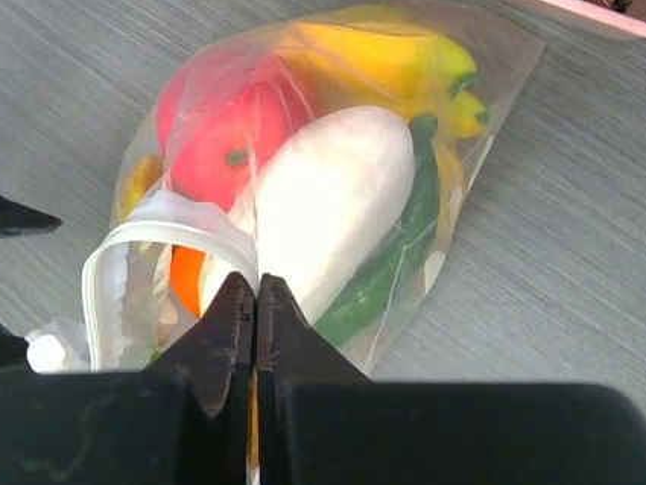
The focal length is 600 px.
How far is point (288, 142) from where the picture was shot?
0.757 ft

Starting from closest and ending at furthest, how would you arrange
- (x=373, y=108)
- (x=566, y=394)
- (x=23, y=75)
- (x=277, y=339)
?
(x=566, y=394) < (x=277, y=339) < (x=373, y=108) < (x=23, y=75)

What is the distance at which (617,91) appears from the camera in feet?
1.052

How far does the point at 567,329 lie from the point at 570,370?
0.024 meters

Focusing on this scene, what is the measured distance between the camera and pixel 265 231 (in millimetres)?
218

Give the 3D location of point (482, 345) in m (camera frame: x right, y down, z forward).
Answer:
(0.094, 0.061, 0.365)

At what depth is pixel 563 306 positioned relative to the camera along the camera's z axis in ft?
1.142

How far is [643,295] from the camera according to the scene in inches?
13.21

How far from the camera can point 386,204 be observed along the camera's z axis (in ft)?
0.730

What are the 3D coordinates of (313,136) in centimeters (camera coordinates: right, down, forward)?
(-0.4, -4.0, 22.5)

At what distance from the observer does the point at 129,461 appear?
0.032m

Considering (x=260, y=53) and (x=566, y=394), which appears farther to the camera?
(x=260, y=53)

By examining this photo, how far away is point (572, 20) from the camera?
289 mm

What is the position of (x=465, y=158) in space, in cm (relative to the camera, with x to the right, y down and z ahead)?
(7.9, -4.7, 33.8)

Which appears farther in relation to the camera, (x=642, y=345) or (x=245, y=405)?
(x=642, y=345)

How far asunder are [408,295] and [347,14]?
0.170m

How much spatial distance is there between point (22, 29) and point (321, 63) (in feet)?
0.931

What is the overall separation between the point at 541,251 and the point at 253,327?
0.276 meters

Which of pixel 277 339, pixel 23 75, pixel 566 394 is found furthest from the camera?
pixel 23 75

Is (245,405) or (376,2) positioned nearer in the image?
(245,405)

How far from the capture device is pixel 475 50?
0.335m

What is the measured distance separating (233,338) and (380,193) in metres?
0.132

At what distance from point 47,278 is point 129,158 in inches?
5.02
